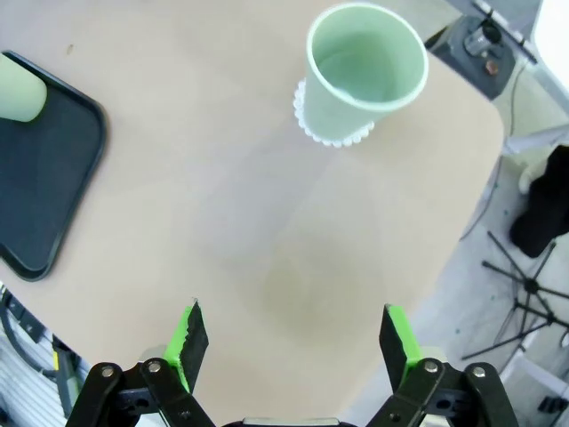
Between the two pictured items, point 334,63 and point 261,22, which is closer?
point 334,63

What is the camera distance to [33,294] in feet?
1.146

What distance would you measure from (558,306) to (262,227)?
1910 mm

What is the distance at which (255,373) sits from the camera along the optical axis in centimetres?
36.5

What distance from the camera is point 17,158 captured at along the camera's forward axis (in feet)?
1.099

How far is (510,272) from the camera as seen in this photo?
4.188ft

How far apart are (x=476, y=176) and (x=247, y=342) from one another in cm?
35.4

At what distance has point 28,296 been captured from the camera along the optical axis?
1.144ft

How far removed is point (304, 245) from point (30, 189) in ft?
1.233

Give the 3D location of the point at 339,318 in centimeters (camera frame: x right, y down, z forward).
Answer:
(6.2, 11.5, 36.5)

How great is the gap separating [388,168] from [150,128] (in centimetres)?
28.2

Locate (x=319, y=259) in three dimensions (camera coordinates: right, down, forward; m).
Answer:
(0.037, 0.043, 0.360)

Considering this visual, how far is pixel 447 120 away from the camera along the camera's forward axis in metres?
0.357

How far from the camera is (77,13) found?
330 mm

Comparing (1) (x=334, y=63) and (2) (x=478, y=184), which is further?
(2) (x=478, y=184)

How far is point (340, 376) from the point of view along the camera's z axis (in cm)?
36.9

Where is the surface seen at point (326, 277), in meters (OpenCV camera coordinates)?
(0.046, 0.064, 0.362)

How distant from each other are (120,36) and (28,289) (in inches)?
14.69

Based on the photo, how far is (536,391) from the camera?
1.375 meters

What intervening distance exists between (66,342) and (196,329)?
0.379m

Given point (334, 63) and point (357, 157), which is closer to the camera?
point (334, 63)
